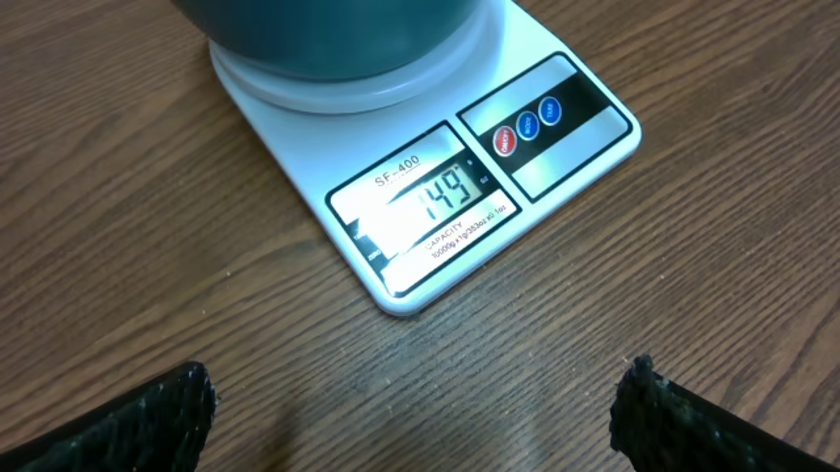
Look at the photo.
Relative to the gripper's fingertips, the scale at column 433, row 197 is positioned 0.006 meters to the right, 0.006 meters up and 0.104 meters forward.
